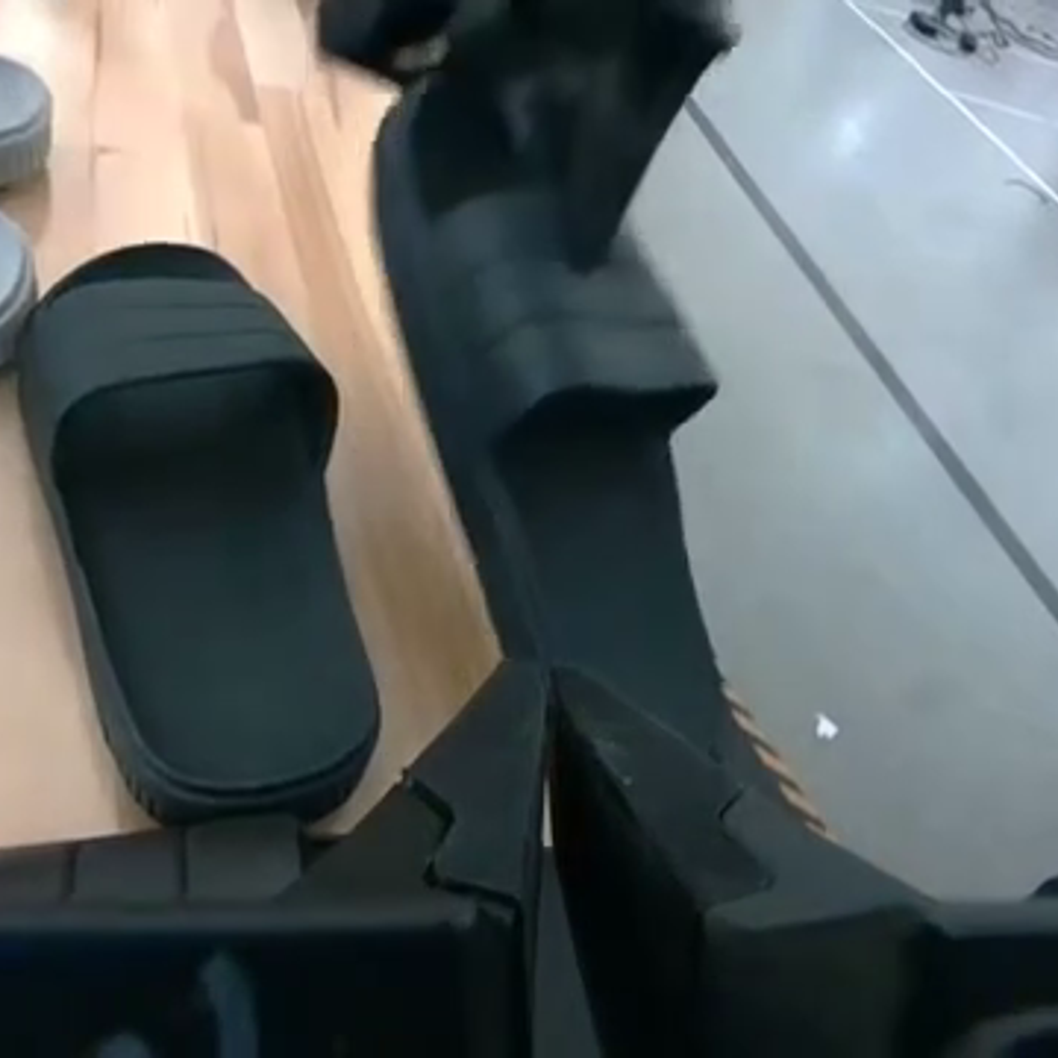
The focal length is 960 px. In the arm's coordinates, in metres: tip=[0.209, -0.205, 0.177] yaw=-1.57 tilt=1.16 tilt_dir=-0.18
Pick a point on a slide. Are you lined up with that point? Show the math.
Slide: at (553, 442)
Where the gripper would land, going straight down: below the picture
Offset right in the picture ≈ 0.047 m
Offset up in the picture ≈ 0.146 m
Picture right, in the arm's axes = (cos(yaw), sin(yaw)) = (cos(-1.57), sin(-1.57)) = (0.001, -1.000)
Picture up, in the arm's axes = (-sin(yaw), cos(yaw)) = (1.000, 0.001)
Move = offset right × picture right + offset up × picture up = 0.047 × (0.001, -1.000) + 0.146 × (1.000, 0.001) = (0.146, -0.047) m
Goal = tip + move = (0.209, -0.205) + (0.146, -0.047) = (0.355, -0.252) m
Length of the move = √(0.146² + (-0.047)²) = 0.153 m
Lined up (within 0.02 m)? 0.153 ≥ 0.02, so no
